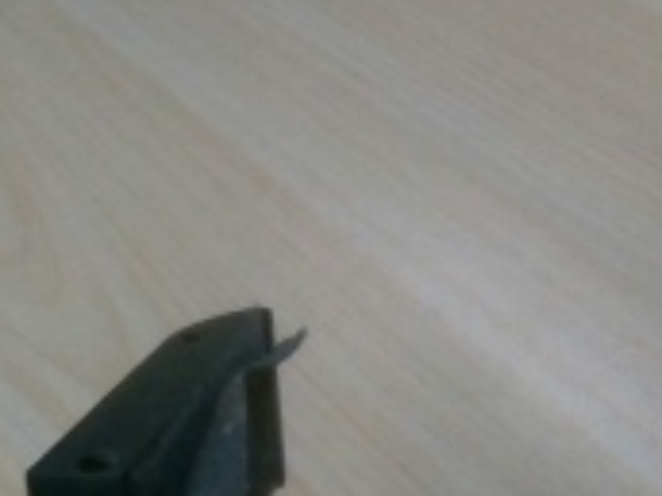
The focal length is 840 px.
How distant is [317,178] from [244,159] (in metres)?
0.02

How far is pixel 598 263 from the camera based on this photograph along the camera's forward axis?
0.475 feet

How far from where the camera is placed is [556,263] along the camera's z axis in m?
0.15

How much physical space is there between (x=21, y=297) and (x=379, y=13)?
9.8cm

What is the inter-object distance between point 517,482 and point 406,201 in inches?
2.42

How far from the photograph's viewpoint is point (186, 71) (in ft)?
0.68

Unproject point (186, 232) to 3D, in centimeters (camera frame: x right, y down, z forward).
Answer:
(-2.8, -0.3, 17.8)

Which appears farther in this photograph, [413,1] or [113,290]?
[413,1]

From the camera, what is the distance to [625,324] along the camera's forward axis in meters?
0.14

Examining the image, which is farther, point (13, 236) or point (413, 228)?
point (13, 236)

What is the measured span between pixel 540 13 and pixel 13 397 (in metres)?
0.13

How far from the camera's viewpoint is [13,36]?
0.23 m

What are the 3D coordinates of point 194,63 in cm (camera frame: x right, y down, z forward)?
(-3.0, -4.3, 20.7)

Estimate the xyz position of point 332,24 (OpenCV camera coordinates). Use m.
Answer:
(0.001, -0.052, 0.201)

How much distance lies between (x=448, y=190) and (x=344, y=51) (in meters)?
0.05

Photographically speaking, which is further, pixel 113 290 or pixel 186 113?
pixel 186 113

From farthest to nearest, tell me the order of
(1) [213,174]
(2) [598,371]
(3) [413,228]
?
(1) [213,174], (3) [413,228], (2) [598,371]

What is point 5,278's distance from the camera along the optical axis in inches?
7.29

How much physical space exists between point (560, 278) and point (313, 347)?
0.151 ft

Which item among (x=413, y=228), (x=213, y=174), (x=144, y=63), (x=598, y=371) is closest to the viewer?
(x=598, y=371)

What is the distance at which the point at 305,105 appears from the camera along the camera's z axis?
0.19 m

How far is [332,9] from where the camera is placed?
20.4cm

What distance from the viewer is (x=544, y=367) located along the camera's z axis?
13.7 centimetres
